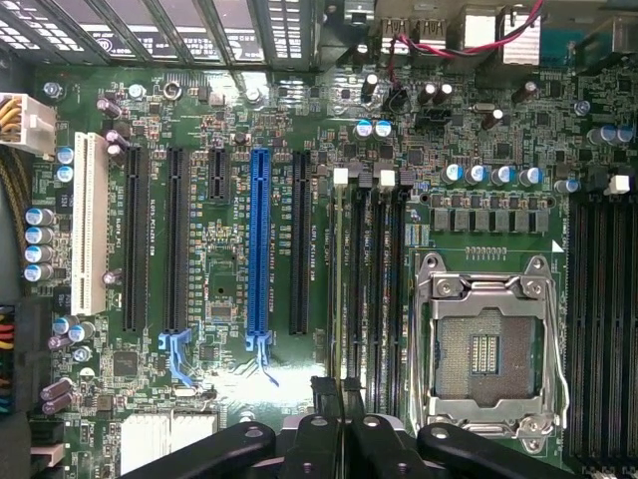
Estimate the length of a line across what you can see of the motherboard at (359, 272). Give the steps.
True size ≈ 27.2 cm
Edges: (38, 272), (567, 273)
Size in pixels = √((567 - 38)² + (273 - 272)²) = 529 px
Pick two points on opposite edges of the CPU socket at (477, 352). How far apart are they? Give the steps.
True size ≈ 8.0 cm
Edges: (409, 351), (561, 355)
Size in pixels = √((561 - 409)² + (355 - 351)²) = 152 px
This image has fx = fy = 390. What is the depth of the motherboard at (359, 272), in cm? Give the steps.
Depth = focal length · true size / size in pixels = 390 · 27.2 / 529 = 20.1 cm
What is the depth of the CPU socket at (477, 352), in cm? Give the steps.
Depth = focal length · true size / size in pixels = 390 · 8.0 / 152 = 20.5 cm
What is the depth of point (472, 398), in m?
0.203
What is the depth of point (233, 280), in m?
0.202
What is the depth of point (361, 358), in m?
0.203
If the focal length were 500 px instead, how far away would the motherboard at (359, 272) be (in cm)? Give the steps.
Depth = focal length · true size / size in pixels = 500 · 27.2 / 529 = 25.7 cm
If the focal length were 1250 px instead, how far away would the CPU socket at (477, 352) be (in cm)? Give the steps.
Depth = focal length · true size / size in pixels = 1250 · 8.0 / 152 = 65.8 cm
